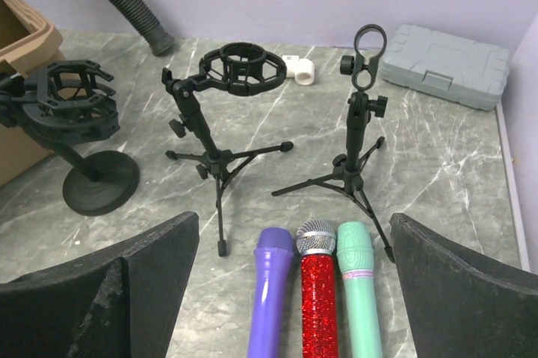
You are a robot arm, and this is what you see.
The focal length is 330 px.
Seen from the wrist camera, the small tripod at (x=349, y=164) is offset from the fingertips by 2.3 inches right.
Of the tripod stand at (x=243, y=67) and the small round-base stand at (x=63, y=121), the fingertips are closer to the tripod stand.
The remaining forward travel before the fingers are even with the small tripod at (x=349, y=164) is 7.1 inches.
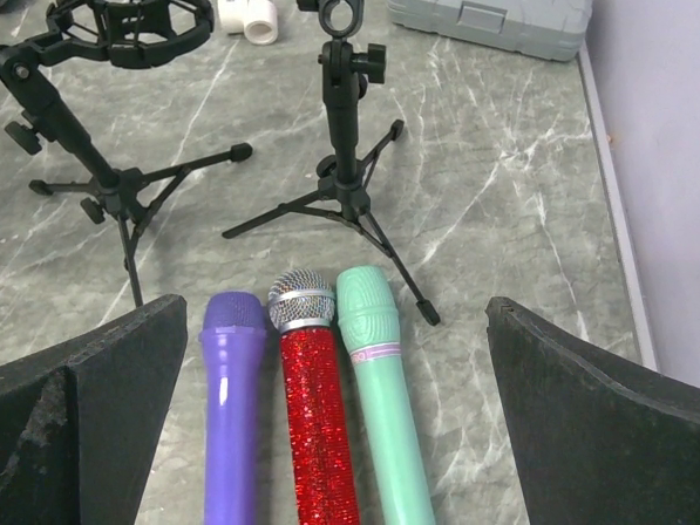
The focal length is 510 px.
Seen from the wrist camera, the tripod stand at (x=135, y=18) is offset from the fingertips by 5.0 inches left.
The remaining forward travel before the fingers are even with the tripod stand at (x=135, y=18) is 8.6 inches.
